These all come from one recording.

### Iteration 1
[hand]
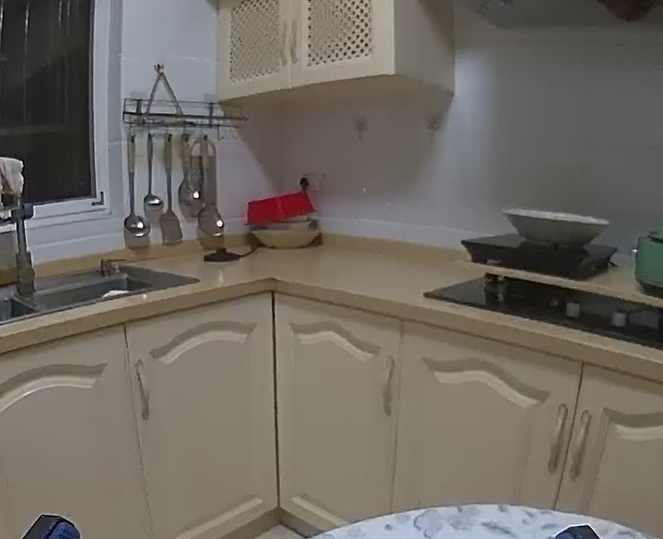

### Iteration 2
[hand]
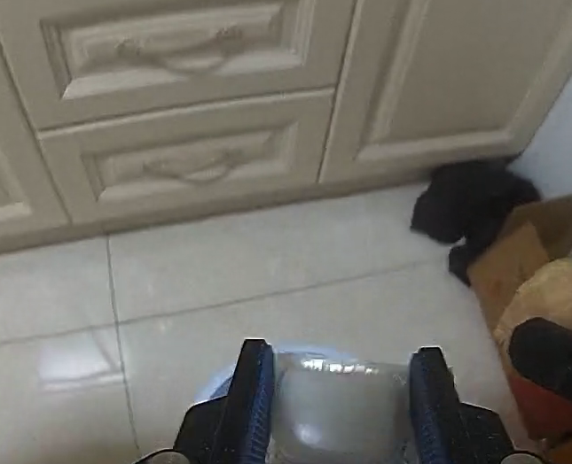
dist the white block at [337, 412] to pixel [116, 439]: 2.6 feet.
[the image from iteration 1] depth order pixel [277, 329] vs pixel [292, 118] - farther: Pixel [292, 118].
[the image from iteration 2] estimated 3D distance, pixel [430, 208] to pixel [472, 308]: 0.7 feet.
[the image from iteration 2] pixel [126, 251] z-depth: 3.1 feet.
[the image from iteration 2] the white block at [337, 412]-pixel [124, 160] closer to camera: The white block at [337, 412].
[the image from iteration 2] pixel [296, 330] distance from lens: 3.0 feet.
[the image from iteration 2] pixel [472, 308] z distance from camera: 3.1 feet.
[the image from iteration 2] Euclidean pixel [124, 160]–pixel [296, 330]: 1.3 feet.
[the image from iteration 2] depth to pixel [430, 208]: 3.4 feet.
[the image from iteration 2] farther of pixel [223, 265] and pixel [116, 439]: Pixel [223, 265].
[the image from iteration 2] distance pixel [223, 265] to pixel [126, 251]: 0.6 feet.
